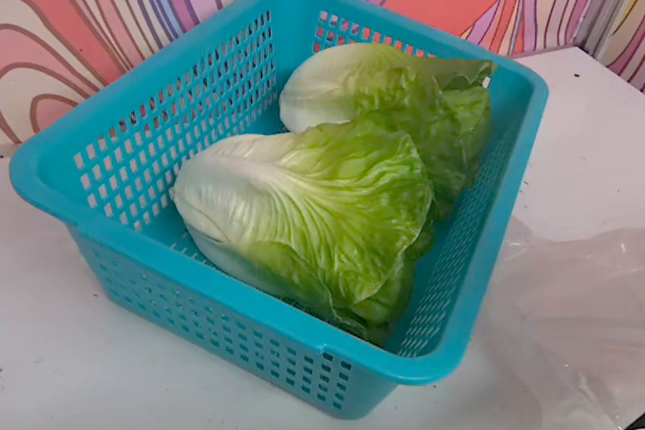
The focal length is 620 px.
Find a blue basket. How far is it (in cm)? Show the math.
Location: (93, 170)
Opposite edges: (99, 93), (491, 269)
Span in pixels = sqrt((491 - 99)**2 + (269 - 93)**2) = 430 px
True span ~ 26.1 cm
Distance = focal length * true span / span in pixels = 620 * 26.1 / 430 = 37.6 cm
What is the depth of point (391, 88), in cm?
47.6
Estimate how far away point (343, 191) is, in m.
0.386
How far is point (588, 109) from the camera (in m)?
0.740
